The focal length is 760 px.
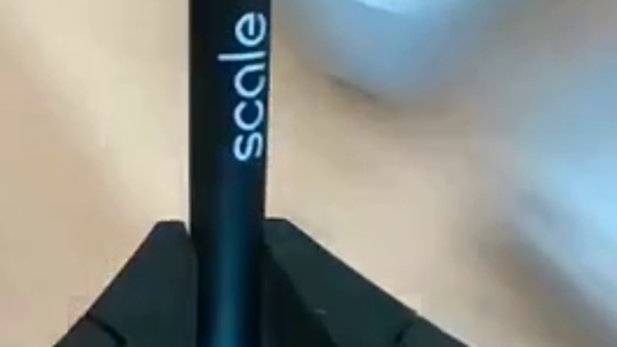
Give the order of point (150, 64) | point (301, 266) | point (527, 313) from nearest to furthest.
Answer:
point (301, 266), point (527, 313), point (150, 64)

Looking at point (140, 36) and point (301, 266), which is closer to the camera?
point (301, 266)

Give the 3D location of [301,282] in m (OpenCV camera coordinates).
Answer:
(-0.001, 0.012, 0.085)

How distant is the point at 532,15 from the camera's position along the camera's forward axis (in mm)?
387

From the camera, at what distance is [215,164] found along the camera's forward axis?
0.300 feet

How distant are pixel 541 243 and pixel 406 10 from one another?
0.431 ft

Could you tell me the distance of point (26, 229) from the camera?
13.71 inches

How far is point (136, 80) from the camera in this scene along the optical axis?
1.259ft

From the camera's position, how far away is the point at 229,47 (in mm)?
87

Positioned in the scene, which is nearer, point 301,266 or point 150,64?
point 301,266

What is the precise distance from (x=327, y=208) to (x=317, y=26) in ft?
0.28

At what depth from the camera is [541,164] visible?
1.156 feet

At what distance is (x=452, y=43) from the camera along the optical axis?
1.253ft

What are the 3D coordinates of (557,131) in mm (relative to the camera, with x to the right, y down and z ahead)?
(105, -19, 358)

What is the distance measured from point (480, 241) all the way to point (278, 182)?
89 mm

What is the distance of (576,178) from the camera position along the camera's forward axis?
348 millimetres

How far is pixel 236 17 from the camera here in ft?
0.28

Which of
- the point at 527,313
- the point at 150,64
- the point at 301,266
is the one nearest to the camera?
the point at 301,266

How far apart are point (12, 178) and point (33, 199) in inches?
0.71

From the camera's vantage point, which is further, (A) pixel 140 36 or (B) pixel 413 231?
(A) pixel 140 36

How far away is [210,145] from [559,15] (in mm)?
329

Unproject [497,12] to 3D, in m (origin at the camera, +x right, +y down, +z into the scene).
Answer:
(0.089, -0.079, 0.389)

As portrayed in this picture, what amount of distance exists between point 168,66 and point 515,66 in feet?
0.55
